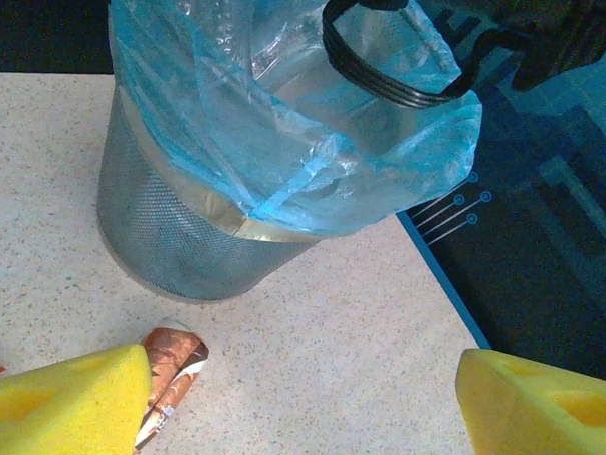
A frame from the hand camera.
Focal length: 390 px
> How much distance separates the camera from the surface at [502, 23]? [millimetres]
122 millimetres
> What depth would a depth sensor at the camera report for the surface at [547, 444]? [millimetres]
62 millimetres
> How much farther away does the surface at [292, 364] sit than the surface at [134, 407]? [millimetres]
354 millimetres
